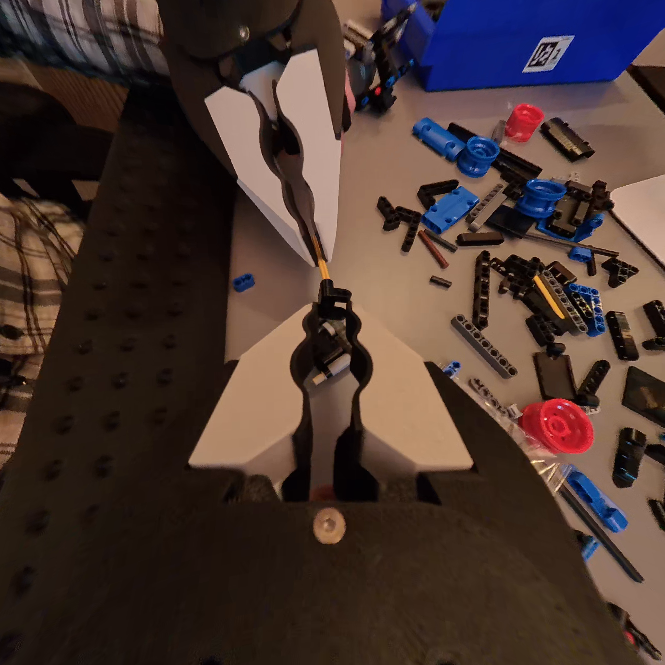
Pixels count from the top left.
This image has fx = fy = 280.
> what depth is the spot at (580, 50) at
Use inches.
12.4 inches
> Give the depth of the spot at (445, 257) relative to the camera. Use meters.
0.231 meters
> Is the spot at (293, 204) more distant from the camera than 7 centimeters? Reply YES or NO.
YES
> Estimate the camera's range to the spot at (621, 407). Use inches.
7.5 inches
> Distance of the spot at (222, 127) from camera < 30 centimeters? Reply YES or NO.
YES
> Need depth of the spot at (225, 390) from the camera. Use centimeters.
8.2 centimeters
